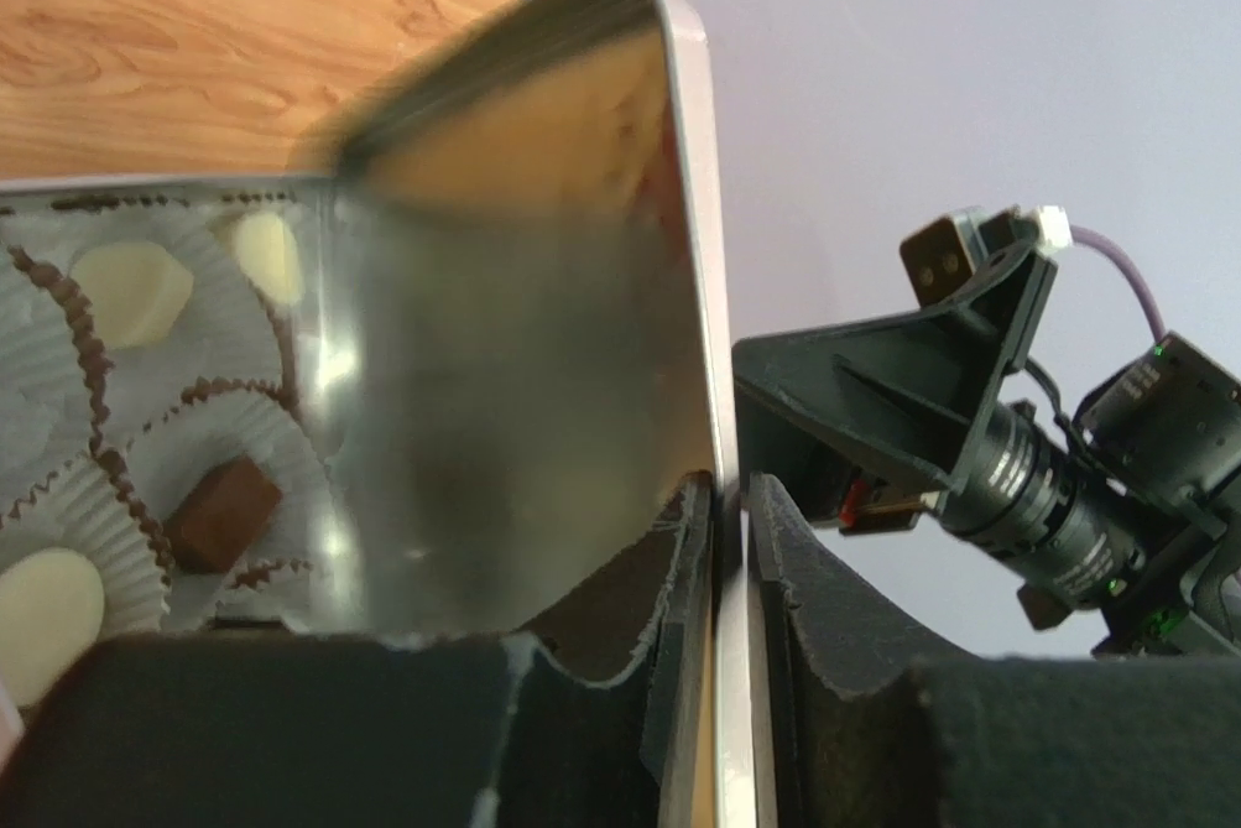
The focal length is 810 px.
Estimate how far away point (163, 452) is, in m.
0.227
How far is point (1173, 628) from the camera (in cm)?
31.1
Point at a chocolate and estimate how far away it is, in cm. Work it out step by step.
Location: (217, 522)
Edges: (191, 492), (251, 544)
Size in pixels = √((251 − 191)² + (544 − 492)²) = 79 px
Real size ≈ 2.4 cm
Depth = focal length × real size / size in pixels = 810 × 2.4 / 79 = 24.6 cm
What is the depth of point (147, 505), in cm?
22.1
